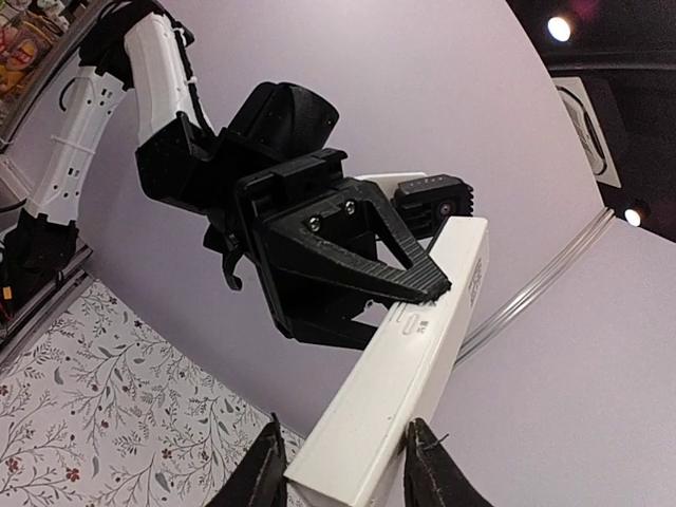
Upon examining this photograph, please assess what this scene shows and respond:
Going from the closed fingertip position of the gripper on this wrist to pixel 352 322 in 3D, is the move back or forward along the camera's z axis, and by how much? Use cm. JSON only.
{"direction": "forward", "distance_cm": 8.0}

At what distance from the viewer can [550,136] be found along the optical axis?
66.4 centimetres

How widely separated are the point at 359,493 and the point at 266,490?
0.022m

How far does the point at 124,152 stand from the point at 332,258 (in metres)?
0.576

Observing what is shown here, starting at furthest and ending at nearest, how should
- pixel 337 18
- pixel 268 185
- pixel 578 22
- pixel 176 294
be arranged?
pixel 578 22, pixel 176 294, pixel 337 18, pixel 268 185

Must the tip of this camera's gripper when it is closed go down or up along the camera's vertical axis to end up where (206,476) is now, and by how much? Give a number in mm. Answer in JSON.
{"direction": "down", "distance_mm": 297}

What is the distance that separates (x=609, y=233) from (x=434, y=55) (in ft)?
2.011

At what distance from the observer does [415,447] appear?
0.075 metres

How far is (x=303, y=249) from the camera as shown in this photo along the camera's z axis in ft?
0.498

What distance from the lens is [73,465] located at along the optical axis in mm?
292

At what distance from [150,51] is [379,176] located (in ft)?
0.902

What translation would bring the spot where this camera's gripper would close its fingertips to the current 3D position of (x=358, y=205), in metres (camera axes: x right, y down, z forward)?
(0.008, -0.074, 0.078)

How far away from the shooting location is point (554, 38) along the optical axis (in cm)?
189.4

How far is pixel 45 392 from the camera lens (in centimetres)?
32.7

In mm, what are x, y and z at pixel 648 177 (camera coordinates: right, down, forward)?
(2213, -525, 1888)

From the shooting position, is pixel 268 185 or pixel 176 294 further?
pixel 176 294

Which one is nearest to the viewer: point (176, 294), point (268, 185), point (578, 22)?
point (268, 185)

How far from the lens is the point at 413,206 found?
0.217m

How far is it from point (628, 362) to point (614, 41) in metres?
2.176

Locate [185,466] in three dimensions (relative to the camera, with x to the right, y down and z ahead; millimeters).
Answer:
(-231, 323, 442)

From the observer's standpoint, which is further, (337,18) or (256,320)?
(256,320)

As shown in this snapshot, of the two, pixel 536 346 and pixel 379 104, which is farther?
pixel 536 346

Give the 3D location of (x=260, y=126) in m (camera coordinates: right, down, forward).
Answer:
(-0.056, -0.088, 0.240)

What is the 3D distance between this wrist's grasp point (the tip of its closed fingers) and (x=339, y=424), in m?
0.007

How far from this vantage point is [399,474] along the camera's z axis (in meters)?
0.065

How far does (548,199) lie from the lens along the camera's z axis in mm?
717

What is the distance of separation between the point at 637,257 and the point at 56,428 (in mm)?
1088
